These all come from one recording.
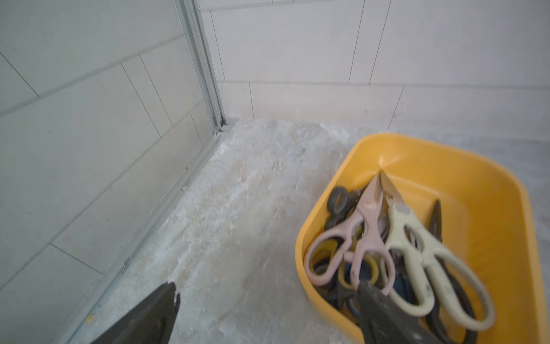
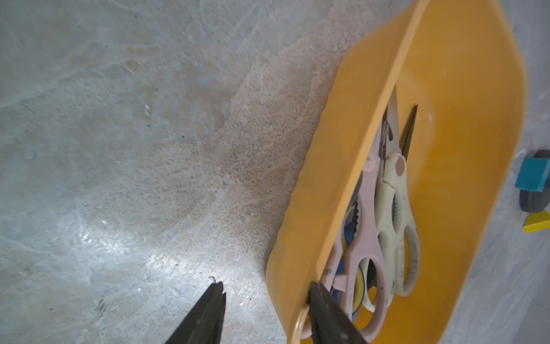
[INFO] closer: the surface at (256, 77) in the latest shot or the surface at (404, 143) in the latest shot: surface at (256, 77) in the latest shot
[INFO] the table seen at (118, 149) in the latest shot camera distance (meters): 0.102
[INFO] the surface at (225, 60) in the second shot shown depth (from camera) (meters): 0.119
